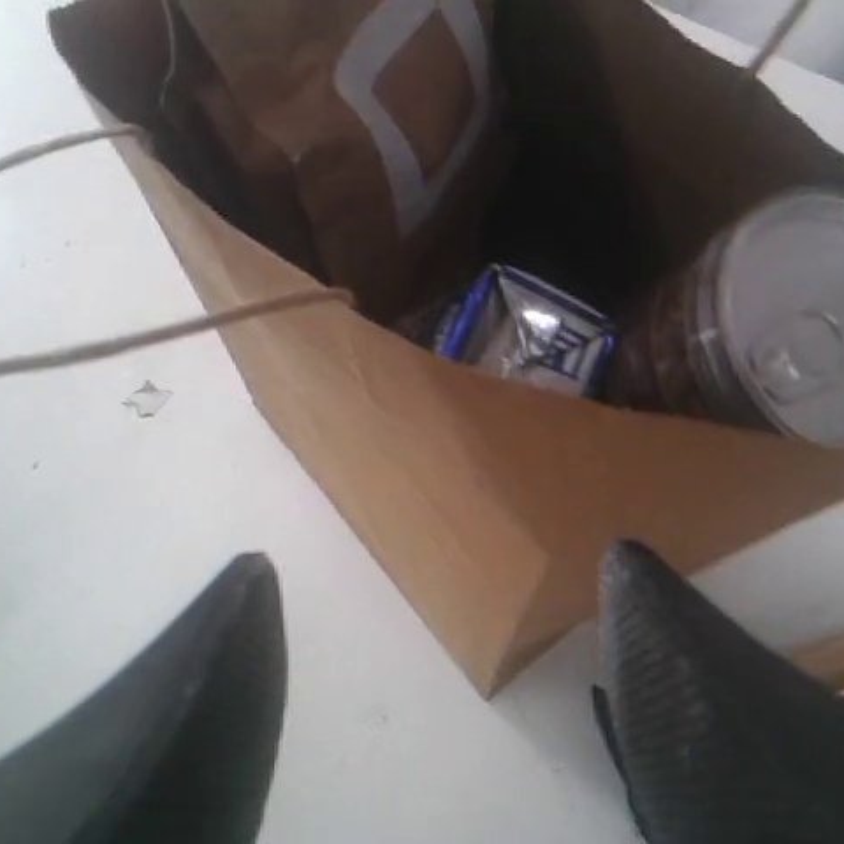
am I lined up on the pouch at 392,122 to within 1.4 in
Return a boolean.
Answer: False
Distance from the jaw tips to the pouch at 392,122 along the approach axis? Report lengths in inches.
Answer: About 6.3 in.
